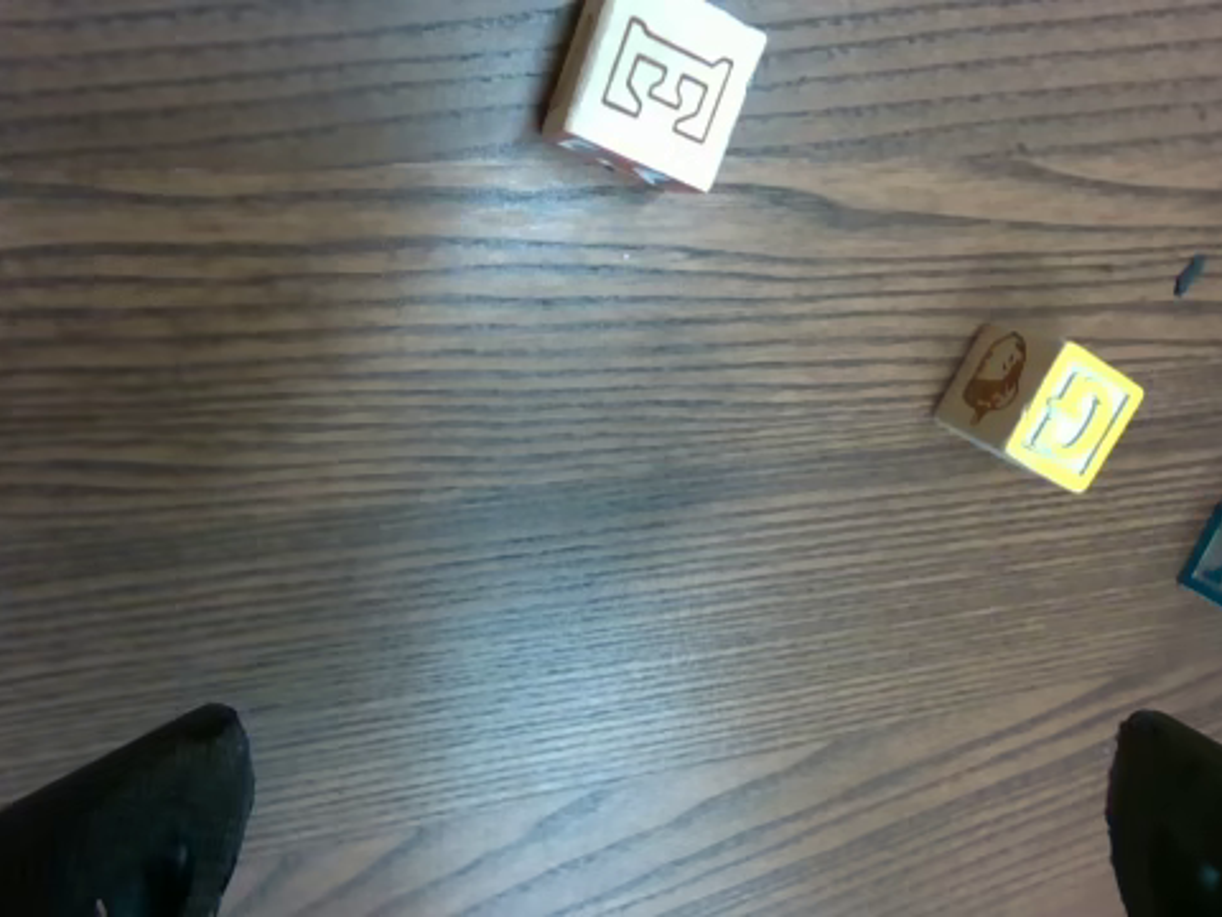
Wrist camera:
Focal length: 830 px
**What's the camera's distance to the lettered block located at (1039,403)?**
8 inches

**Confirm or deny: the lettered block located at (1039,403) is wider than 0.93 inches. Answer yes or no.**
Yes

